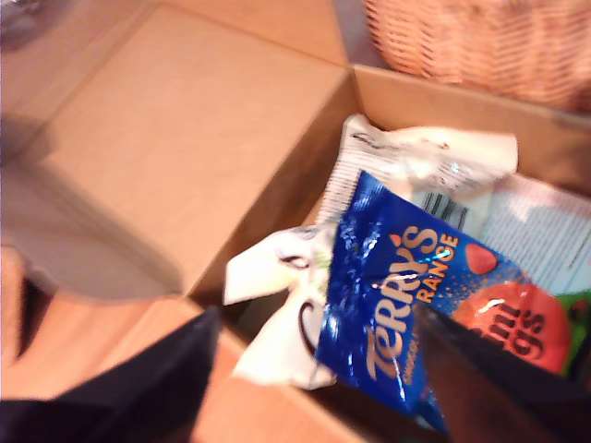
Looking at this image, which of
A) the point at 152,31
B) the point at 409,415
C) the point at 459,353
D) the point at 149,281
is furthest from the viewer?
the point at 152,31

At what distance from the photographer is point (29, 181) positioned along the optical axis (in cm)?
31.6

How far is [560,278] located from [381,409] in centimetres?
12.8

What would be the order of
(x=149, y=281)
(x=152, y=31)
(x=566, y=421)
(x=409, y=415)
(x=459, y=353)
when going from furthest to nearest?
(x=152, y=31) > (x=149, y=281) > (x=409, y=415) > (x=459, y=353) > (x=566, y=421)

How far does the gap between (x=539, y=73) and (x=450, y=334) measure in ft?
0.675

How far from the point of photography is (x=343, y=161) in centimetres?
27.9

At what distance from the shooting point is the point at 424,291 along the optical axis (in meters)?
0.201

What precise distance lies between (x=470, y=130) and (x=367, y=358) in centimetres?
16.8

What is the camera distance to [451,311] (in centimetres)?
20.0

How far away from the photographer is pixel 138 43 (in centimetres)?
36.0

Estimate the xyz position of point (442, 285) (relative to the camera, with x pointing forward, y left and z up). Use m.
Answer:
(0.201, -0.068, -0.028)

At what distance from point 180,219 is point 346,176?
0.111 m

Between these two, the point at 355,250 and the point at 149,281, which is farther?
the point at 149,281

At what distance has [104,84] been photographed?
35.2 cm

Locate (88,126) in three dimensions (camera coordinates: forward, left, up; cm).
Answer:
(33.3, 16.9, 7.9)

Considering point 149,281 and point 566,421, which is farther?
point 149,281

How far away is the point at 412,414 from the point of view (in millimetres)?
189

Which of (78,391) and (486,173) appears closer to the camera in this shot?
(78,391)

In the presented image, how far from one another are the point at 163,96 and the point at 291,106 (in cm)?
11.0

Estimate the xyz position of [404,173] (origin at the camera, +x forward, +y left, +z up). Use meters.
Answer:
(0.267, -0.065, 0.034)

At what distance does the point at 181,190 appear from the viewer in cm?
27.8

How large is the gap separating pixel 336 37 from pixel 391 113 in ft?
0.218

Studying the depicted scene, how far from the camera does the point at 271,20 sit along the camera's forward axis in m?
0.291
